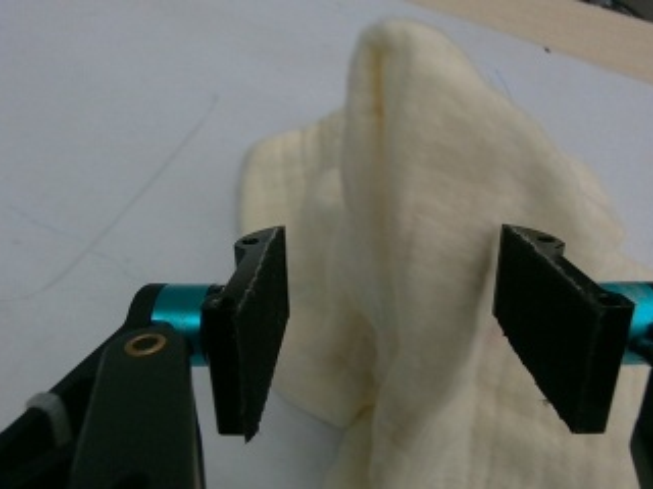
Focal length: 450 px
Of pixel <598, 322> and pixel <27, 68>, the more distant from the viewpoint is pixel <27, 68>.
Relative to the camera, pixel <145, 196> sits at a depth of 20 centimeters.
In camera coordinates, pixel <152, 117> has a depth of 22 centimeters.
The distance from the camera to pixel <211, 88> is 22 centimeters.
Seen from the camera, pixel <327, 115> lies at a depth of 21 centimeters.
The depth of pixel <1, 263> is 18 centimeters.
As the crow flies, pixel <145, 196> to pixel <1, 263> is 6 centimeters.
